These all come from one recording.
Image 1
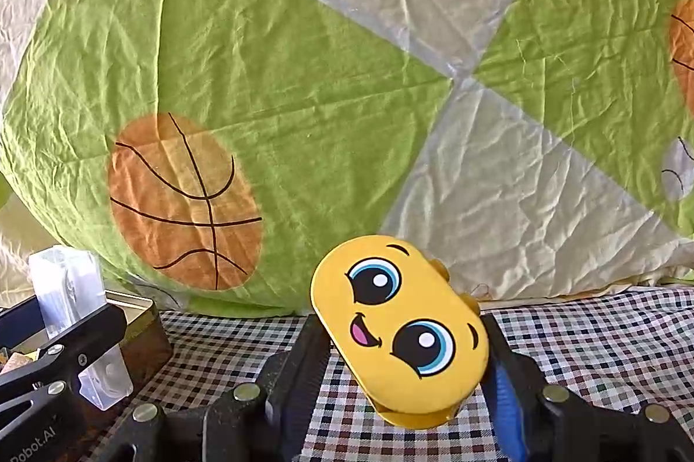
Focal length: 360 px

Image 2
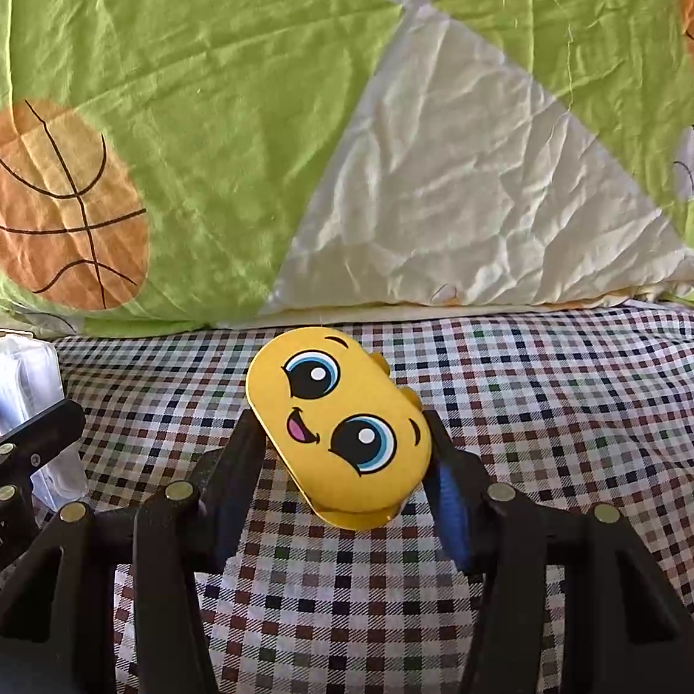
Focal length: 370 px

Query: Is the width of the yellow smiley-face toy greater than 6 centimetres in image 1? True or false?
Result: False
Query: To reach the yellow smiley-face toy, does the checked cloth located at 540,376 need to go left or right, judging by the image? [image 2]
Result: Left
